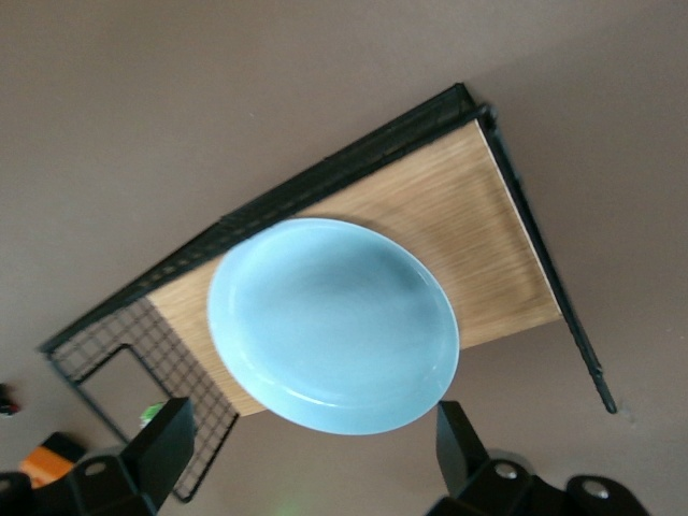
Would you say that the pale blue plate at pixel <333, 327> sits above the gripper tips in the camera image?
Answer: yes
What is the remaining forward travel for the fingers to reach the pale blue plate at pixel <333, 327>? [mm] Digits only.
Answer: 153
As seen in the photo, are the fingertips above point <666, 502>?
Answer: yes
